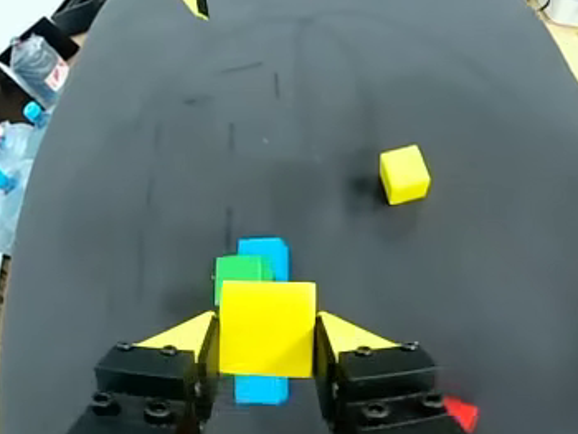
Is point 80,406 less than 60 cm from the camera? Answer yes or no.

yes

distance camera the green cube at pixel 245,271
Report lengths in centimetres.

roughly 20.7 cm

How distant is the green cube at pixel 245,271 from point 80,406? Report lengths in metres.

roughly 0.229 m

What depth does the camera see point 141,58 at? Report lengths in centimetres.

roughly 40.2 cm

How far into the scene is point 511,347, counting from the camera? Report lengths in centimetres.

roughly 20.7 cm

